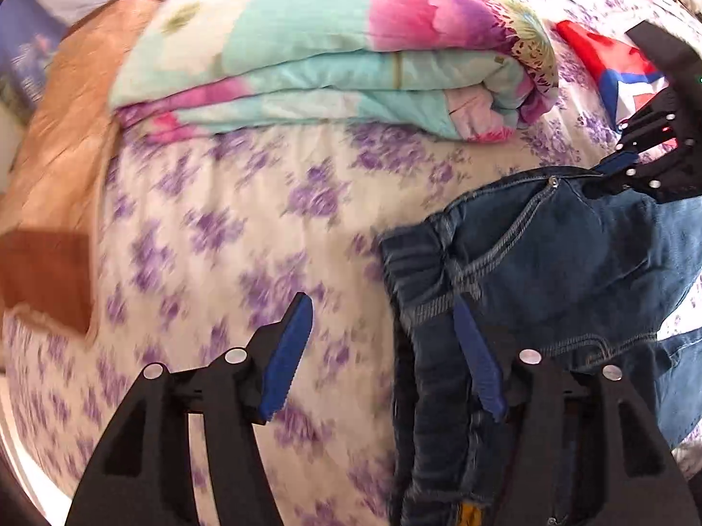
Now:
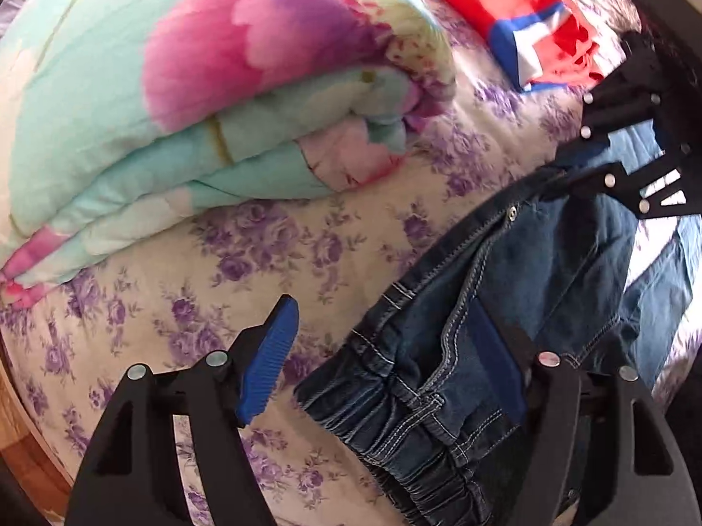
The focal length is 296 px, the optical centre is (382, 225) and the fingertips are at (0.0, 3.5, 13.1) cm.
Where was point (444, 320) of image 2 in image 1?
[497, 238]
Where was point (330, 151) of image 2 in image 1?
[464, 106]
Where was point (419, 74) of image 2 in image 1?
[531, 69]
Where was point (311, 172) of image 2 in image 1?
[449, 115]
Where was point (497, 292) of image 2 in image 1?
[546, 241]
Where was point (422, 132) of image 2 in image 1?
[530, 125]
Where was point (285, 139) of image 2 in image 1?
[439, 86]
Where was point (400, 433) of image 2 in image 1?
[437, 306]
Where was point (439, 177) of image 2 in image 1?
[535, 158]
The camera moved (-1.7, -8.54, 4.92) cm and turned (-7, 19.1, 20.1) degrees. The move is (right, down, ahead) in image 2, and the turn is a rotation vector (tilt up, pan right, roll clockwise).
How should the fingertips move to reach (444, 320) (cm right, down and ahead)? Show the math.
Match in image 1: (497, 238)
Lens distortion: small
Without the rotation = (497, 238) rotated by (7, -19.1, -20.1) degrees = (387, 181)
Shift in y = 181 − 320 = -139 px
Pixels from centre = 181 − 225 = -44 px
Depth = (focal length × move down − pixels from centre × move ahead) ÷ shift = (296 × (-8.54) − (-44) × 4.92) ÷ (-139) = (-2527.84 − (-216.48)) ÷ (-139) = -2311.36 ÷ (-139) = 16.6 cm
Right of the camera ≈ 3.7 cm
Down from the camera ≈ 5.6 cm
Offset = (right, down, depth) − fingertips = (3.7, 5.6, 16.6) − (0.0, 3.5, 13.1) = (3.7, 2.1, 3.5) cm
If I closed now, would that point be between the fingertips? no
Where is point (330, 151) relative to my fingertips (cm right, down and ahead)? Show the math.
Match in image 1: (464, 106)
Lens distortion: too large to triangulate
Estimated depth ≈ 15.7 cm
Right of the camera = (x − centre x) × depth ÷ focal length = (330 − 382) × 15.7 ÷ 296 = -2.8 cm
Down from the camera = (y − centre y) × depth ÷ focal length = (151 − 225) × 15.7 ÷ 296 = -3.9 cm
Offset = (right, down, depth) − fingertips = (-2.8, -3.9, 15.7) − (0.0, 3.5, 13.1) = (-2.8, -7.4, 2.6) cm
If I closed now, would that point be between the fingertips? no
